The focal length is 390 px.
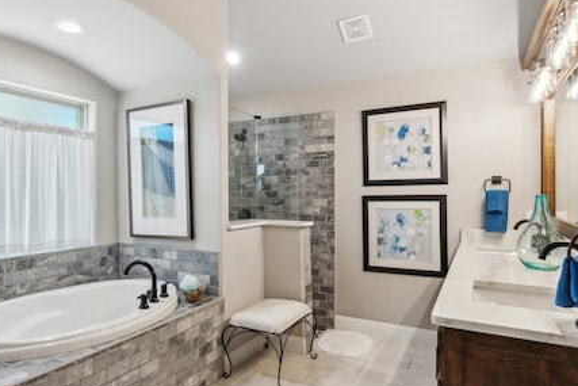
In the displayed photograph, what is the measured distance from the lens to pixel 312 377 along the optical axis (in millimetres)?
2968

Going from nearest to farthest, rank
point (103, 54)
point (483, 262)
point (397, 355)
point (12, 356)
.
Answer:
1. point (12, 356)
2. point (483, 262)
3. point (103, 54)
4. point (397, 355)

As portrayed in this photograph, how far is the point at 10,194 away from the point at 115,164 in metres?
0.97

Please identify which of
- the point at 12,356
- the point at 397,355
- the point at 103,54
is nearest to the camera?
the point at 12,356

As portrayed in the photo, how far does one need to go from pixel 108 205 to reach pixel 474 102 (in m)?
3.35

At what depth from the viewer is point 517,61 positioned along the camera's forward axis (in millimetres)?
3501

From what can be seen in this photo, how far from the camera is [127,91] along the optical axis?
133 inches

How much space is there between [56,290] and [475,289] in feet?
9.08

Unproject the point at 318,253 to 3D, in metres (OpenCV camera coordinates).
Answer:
(0.28, 0.63, 4.06)

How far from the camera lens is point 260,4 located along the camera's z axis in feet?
10.9

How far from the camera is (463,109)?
3.63 m

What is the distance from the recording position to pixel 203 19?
2.76 meters

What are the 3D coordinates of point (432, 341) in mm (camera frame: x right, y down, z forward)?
(1268, 1346, 3694)

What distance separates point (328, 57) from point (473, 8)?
1184mm

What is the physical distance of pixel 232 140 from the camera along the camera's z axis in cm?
379

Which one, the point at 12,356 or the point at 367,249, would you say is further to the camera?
the point at 367,249

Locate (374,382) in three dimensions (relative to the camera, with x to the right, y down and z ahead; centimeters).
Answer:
(60, 138, 292)

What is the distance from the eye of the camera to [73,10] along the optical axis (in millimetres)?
2134

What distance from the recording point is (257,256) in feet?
11.4

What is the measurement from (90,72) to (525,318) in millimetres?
3331

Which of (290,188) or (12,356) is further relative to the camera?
(290,188)

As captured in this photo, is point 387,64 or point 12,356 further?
point 387,64

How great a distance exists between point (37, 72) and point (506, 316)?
324 cm
